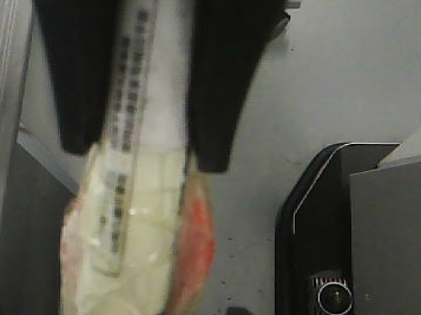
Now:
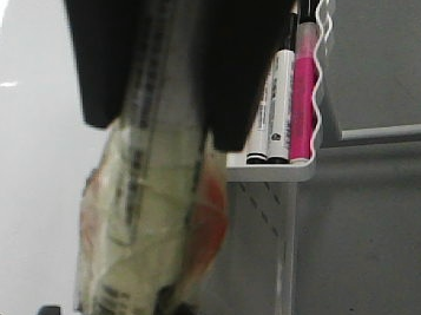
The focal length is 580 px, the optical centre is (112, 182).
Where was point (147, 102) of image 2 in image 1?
moved
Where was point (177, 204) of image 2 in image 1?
moved
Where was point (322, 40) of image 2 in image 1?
out of view
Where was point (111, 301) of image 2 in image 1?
moved
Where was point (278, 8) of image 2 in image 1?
on the gripper
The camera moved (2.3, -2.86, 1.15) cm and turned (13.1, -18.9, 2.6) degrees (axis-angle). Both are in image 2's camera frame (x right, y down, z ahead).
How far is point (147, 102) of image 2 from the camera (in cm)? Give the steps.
Same point in image 1: it moved, so can't triangulate
Estimated depth ≈ 9.0 cm
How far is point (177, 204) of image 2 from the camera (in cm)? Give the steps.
Same point in image 1: it moved, so can't triangulate
Estimated depth ≈ 9.5 cm
